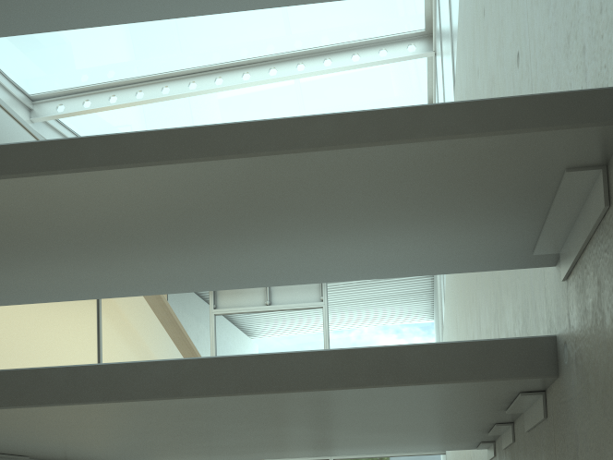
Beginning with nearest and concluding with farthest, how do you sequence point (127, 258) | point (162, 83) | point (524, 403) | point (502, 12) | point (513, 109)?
point (513, 109)
point (127, 258)
point (524, 403)
point (502, 12)
point (162, 83)

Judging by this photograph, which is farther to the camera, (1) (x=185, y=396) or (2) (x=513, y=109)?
(1) (x=185, y=396)

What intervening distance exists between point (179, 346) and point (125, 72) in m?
5.89

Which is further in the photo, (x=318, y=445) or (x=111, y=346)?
(x=111, y=346)

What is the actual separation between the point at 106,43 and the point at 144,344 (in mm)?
5634

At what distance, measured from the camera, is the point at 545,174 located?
3.04 ft

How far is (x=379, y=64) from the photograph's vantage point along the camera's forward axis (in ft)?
29.9

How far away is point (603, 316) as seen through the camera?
92 cm

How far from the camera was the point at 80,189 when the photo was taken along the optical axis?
94 centimetres

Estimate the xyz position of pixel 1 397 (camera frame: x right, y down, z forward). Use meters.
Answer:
(-0.54, 0.29, 1.38)

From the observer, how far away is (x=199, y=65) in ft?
30.3

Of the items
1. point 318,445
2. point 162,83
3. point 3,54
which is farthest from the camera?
point 162,83

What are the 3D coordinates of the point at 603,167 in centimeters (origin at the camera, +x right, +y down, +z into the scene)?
(33, -7, 91)

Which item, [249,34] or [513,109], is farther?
[249,34]

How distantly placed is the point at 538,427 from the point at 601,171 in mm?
728

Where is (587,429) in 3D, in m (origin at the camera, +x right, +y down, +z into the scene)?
(0.38, 0.26, 1.01)

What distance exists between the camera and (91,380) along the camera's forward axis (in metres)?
1.36

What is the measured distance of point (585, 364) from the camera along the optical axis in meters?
1.02

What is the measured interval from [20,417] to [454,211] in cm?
94

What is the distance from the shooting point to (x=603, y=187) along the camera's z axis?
90 centimetres

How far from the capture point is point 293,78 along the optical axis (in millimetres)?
9227

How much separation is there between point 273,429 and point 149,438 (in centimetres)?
34

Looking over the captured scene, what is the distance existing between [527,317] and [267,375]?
2.00ft
